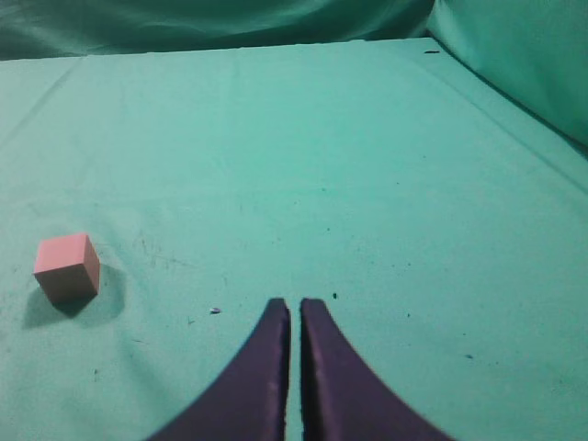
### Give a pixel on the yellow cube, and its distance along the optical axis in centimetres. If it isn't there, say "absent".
absent

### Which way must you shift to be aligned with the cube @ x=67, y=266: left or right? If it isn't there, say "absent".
left

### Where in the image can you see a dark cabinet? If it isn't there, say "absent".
absent

